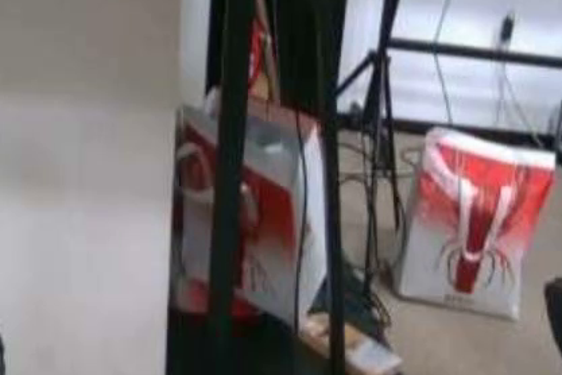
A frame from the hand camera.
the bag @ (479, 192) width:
0.3 metres
